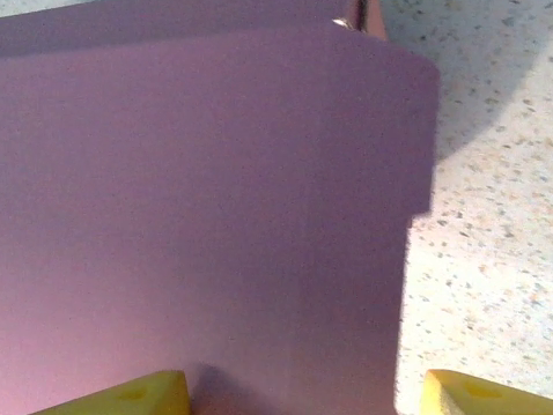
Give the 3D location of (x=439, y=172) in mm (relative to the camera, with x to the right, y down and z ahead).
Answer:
(79, -17, 218)

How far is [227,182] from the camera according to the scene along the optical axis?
0.11m

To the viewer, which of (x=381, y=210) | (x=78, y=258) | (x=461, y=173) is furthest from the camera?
(x=461, y=173)

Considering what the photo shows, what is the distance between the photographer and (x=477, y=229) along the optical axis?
0.22 metres

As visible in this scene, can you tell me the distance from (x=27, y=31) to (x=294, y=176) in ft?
0.40

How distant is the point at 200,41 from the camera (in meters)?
0.12

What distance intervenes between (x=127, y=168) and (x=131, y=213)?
0.041 feet

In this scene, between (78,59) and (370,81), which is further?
(78,59)

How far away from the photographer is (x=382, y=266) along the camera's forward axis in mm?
93

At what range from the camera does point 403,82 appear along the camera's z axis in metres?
0.10

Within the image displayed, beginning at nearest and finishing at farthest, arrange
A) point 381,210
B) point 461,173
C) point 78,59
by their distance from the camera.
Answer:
point 381,210
point 78,59
point 461,173

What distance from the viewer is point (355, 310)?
9.1 cm

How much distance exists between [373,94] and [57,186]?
8.7 centimetres

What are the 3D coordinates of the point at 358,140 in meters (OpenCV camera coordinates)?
(0.018, -0.015, 0.100)

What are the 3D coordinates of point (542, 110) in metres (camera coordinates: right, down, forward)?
(0.110, -0.040, 0.182)

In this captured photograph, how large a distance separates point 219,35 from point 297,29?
0.02 metres

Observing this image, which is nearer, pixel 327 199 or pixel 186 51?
pixel 327 199

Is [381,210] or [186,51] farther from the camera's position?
[186,51]

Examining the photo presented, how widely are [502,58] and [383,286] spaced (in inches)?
5.56

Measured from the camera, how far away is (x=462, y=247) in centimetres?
22.4

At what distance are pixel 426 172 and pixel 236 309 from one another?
50 mm

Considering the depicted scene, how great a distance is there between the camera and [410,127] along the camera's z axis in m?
0.10

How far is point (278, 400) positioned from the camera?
88 millimetres
